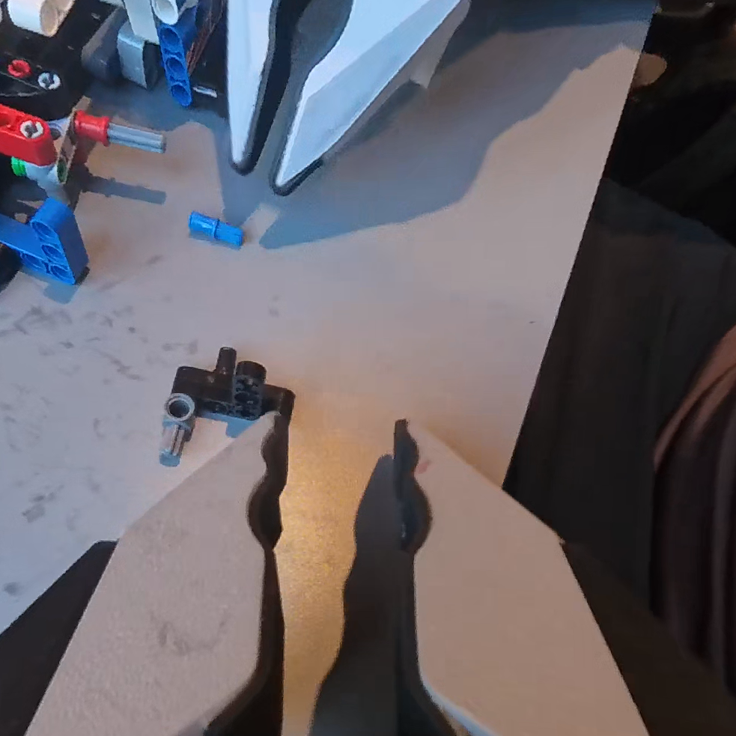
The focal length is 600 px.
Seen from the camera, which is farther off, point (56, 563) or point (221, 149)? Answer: Point (221, 149) is farther.
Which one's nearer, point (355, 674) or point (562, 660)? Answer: Point (562, 660), by the look of it.
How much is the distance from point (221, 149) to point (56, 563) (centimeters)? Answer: About 13.5 cm, straight-line.
